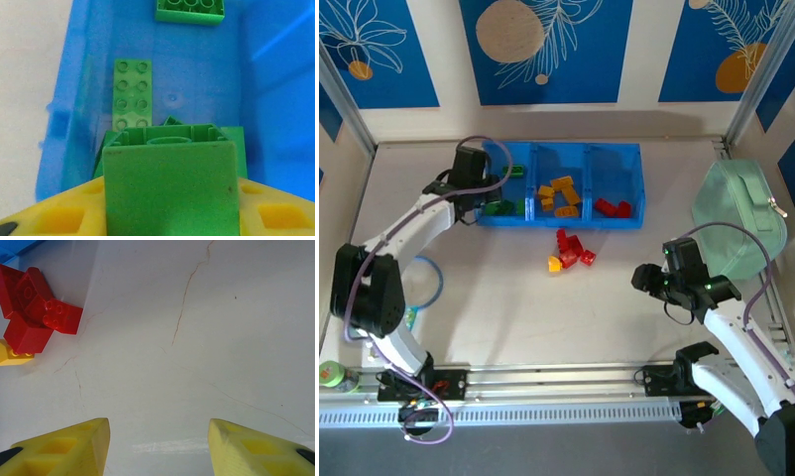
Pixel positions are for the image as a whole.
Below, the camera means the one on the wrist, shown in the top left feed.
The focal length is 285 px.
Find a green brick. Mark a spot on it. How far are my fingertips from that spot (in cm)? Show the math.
Where the fingertips would meet: at (174, 191), depth ≈ 9.4 cm
Green brick: at (171, 208), depth ≈ 6.6 cm
Forward = object depth - fingertip depth = 6.6 - 9.4 = -2.8 cm
Right of the fingertips ≈ -0.1 cm
Down from the fingertips ≈ -0.6 cm
Distance = √(forward² + right² + down²) = √((-2.8)² + (-0.1)² + (-0.6)²) = 2.9 cm
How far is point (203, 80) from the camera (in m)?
0.265
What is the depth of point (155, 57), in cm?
26.2
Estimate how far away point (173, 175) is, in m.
0.066
